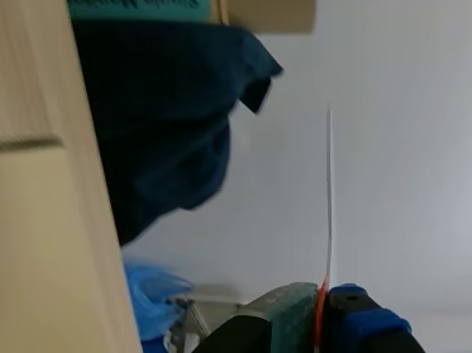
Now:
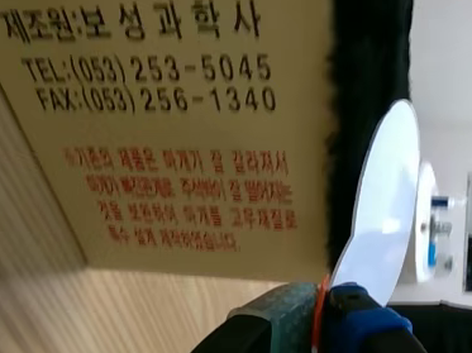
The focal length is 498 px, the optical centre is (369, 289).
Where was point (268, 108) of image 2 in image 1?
out of view
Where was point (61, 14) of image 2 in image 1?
out of view
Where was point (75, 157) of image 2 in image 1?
out of view
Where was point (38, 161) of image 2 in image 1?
out of view
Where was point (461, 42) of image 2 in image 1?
[310, 254]
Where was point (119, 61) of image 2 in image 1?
out of view
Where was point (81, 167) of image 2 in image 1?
out of view
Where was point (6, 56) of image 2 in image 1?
out of view
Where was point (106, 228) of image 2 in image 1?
out of view
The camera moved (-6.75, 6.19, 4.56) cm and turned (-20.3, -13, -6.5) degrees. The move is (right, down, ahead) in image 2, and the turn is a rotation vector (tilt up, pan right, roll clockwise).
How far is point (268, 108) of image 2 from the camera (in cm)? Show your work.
In image 1: out of view, so can't triangulate
Depth by eye ~ 12.7 cm
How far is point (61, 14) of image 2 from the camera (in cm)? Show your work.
In image 1: out of view, so can't triangulate
Depth by eye ~ 12.4 cm
